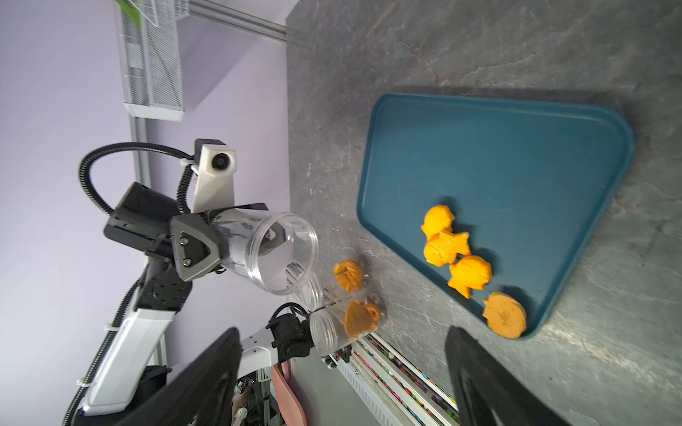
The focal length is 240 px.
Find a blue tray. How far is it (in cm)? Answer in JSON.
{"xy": [524, 166], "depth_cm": 23.9}
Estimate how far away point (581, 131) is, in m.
0.202
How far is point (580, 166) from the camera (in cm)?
20.5
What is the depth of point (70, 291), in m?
0.569
